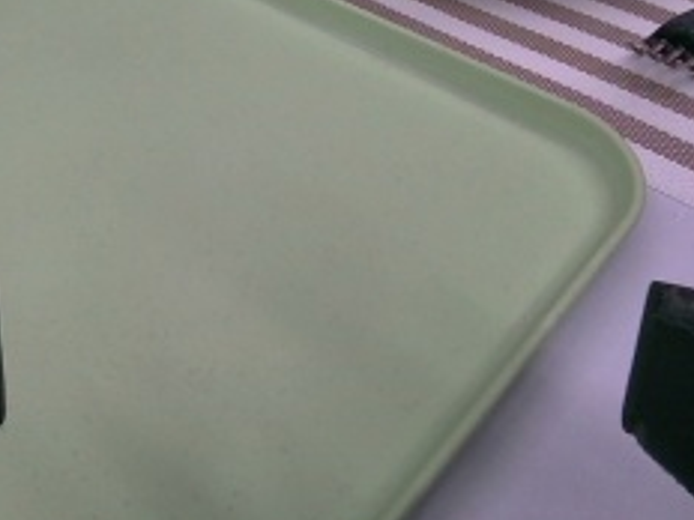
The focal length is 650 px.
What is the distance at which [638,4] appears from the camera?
0.890ft

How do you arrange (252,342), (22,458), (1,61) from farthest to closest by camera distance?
(1,61) > (252,342) > (22,458)

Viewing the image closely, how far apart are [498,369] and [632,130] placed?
107 millimetres

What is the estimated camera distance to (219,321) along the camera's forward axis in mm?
169

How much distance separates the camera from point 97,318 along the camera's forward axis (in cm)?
16.6

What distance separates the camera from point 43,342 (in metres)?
0.161

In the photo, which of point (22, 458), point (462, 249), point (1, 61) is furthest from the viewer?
point (1, 61)

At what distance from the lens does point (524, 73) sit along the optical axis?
24.1 cm

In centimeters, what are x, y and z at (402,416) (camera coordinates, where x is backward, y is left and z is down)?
(-15.7, -1.2, 3.7)

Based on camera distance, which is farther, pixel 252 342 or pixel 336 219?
pixel 336 219

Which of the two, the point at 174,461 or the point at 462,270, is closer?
the point at 174,461

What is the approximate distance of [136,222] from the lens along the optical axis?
0.187 m

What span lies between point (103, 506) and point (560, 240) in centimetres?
13.8

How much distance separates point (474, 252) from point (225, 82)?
4.19 inches

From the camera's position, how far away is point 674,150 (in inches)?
8.69

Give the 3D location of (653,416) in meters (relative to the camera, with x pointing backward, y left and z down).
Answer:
(-0.091, -0.039, 0.020)

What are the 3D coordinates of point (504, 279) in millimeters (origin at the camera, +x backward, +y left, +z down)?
(-182, -41, 5)

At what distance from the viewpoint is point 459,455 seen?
0.155m

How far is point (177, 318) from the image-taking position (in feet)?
0.552

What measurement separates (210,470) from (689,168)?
0.557 feet

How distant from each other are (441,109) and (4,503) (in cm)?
17.3

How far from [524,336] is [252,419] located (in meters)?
0.070

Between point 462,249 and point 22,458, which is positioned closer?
point 22,458
